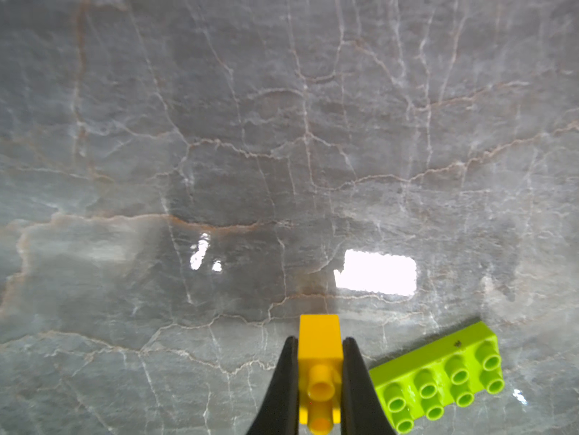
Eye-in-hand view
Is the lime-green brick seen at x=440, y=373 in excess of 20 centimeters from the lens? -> nope
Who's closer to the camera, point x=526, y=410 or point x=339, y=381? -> point x=339, y=381
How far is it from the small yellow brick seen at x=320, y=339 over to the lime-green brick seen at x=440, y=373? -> 7.7 centimeters
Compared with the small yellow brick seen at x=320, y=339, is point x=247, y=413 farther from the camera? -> yep
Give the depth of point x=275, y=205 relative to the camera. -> 9.3 centimeters
